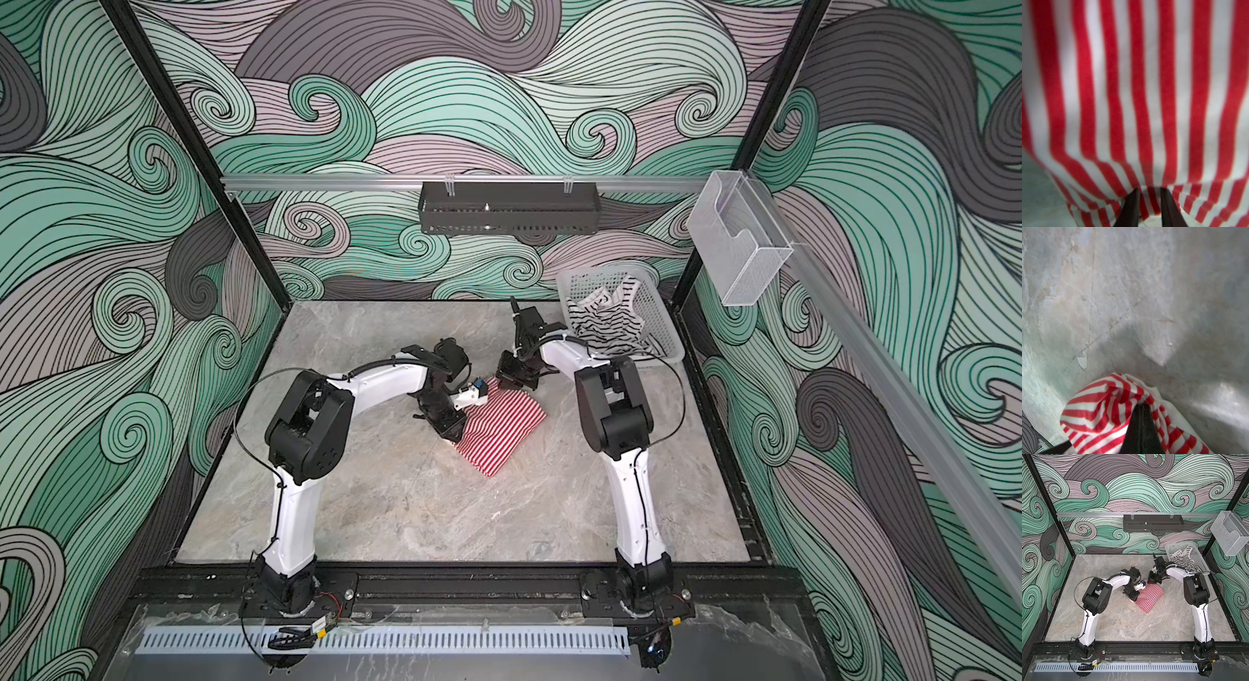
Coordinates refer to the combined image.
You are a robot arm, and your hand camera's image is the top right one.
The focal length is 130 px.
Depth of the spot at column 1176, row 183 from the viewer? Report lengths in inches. 3.4 in
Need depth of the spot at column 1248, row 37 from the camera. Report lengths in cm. 4.4 cm
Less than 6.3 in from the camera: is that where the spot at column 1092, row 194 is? yes
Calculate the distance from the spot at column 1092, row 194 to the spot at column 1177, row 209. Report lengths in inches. 2.2 in
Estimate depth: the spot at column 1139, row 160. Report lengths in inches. 3.2 in
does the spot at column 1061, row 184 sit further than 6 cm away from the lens yes
